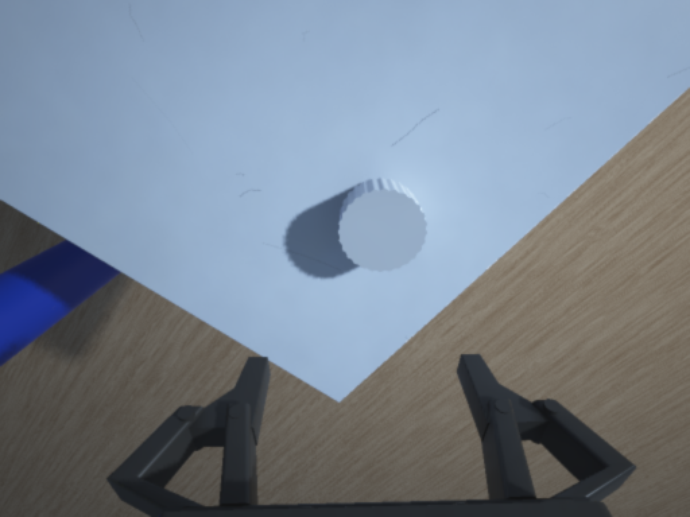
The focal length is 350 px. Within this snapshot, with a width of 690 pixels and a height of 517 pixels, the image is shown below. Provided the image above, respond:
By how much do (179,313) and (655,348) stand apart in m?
1.610

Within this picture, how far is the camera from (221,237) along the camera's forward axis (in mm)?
267

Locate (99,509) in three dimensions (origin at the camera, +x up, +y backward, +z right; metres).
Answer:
(-1.186, -1.671, -1.160)

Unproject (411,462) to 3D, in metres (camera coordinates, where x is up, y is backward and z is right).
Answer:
(-0.853, -1.480, 0.279)

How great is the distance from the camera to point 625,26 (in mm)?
205

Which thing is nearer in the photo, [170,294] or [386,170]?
[386,170]

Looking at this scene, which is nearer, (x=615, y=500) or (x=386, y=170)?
(x=386, y=170)

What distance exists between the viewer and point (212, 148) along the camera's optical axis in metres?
0.239

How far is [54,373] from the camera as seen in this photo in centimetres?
130.9

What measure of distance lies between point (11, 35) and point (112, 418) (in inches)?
62.56

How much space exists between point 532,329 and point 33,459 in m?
2.096

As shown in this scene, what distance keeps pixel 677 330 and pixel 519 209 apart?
1365mm

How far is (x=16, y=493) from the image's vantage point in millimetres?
1630

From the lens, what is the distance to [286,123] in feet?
0.758

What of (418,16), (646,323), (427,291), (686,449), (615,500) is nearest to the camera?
(418,16)

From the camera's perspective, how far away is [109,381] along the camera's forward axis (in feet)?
4.333

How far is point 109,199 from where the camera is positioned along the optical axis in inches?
10.08

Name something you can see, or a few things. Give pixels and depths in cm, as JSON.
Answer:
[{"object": "cap", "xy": [382, 225], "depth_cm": 22.8}]
